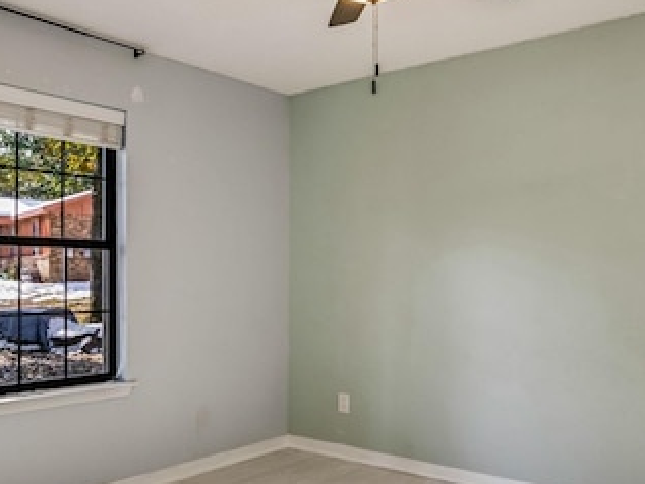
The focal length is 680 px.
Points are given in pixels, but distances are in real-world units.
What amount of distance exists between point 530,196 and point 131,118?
2149mm

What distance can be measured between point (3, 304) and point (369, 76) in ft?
8.33

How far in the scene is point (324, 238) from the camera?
447 cm

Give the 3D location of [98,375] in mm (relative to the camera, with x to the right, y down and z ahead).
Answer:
(-1201, 713, 3479)

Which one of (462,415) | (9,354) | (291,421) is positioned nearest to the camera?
(9,354)

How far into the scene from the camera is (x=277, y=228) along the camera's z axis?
14.9 ft

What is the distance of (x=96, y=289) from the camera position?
3.50m

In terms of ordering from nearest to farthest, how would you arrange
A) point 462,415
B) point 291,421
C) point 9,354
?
point 9,354, point 462,415, point 291,421

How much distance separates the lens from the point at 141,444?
3.56 meters

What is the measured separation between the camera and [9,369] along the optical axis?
3069 mm

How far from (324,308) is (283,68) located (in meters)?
1.52

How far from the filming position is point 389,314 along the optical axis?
416cm

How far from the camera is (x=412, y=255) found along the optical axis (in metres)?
4.10

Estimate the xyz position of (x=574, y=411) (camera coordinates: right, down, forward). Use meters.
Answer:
(1.25, 0.86, 3.50)

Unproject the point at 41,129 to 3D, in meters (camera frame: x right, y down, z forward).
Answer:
(-1.35, -0.54, 3.16)

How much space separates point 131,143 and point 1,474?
1.79 metres

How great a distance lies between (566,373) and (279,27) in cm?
225

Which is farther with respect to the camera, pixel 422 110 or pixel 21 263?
pixel 422 110

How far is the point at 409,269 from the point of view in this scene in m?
4.10

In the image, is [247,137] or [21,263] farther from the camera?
[247,137]

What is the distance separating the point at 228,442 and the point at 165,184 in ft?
5.35

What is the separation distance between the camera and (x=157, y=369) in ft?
12.1

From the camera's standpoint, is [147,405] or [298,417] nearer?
[147,405]
